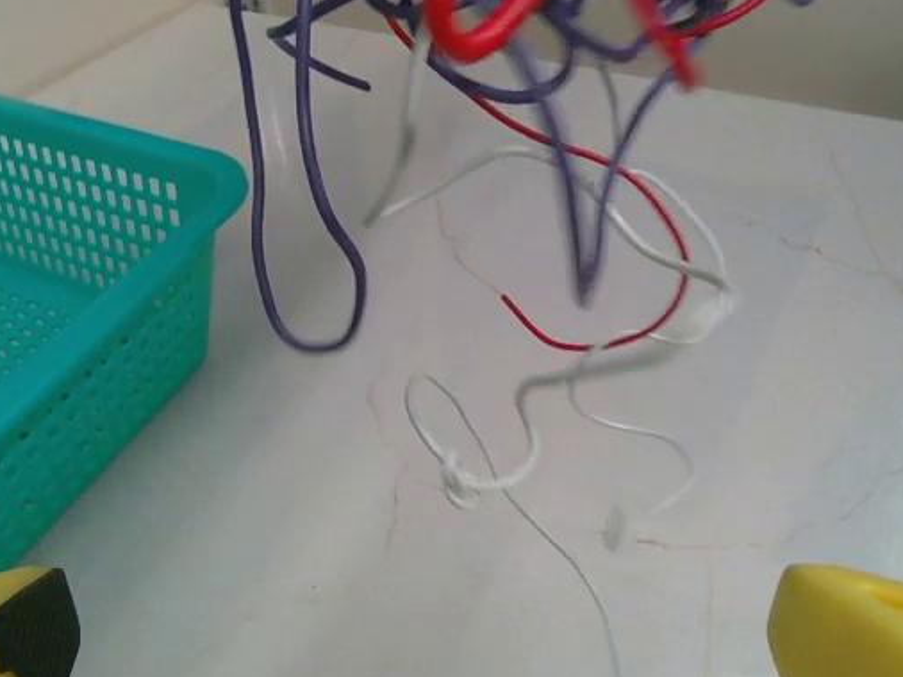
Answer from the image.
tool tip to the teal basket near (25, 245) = 40.0cm
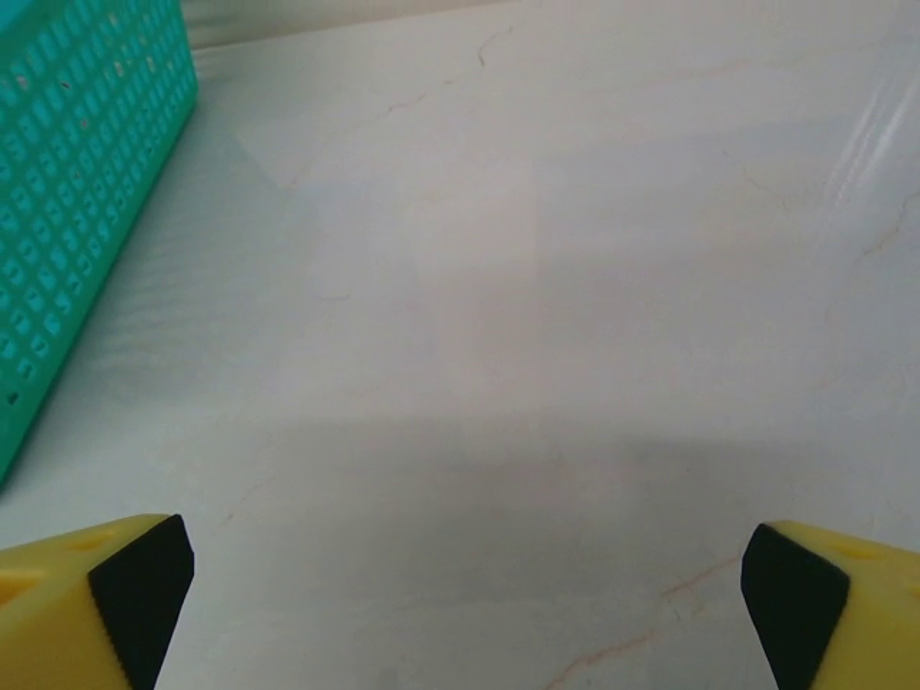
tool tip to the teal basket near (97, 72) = 24.4cm
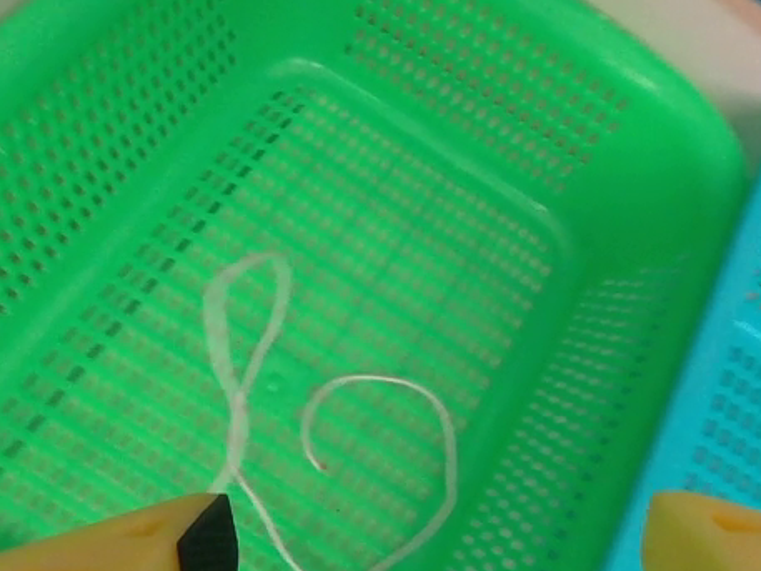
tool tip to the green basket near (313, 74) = 28.6cm
